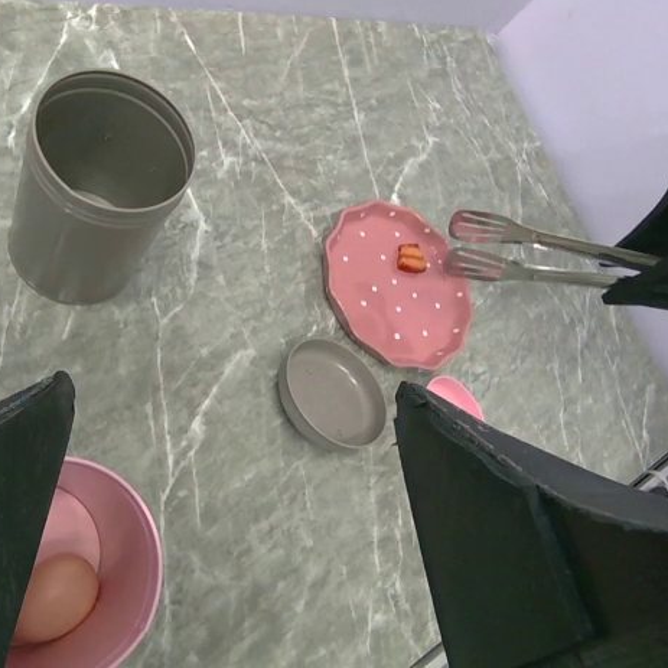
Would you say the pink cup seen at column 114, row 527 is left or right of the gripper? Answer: Should be left.
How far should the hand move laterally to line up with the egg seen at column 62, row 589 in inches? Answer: 4.6 in to the left to line up with the egg seen at column 62, row 589.
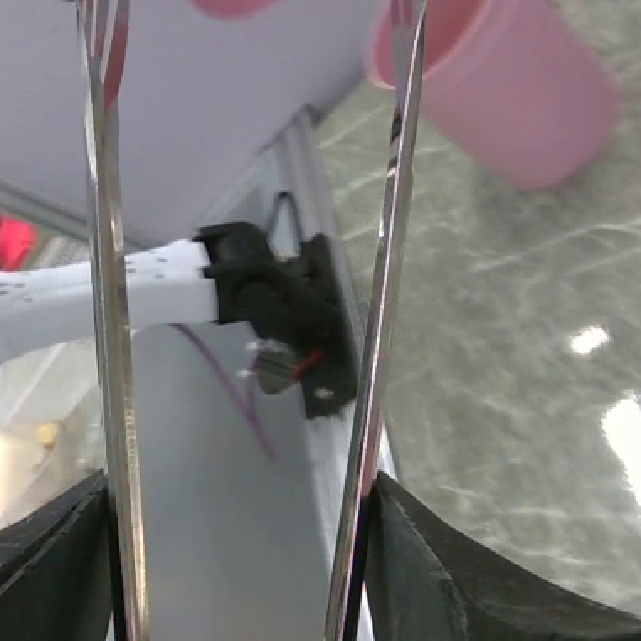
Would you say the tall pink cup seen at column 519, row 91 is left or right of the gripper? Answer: Should be right.
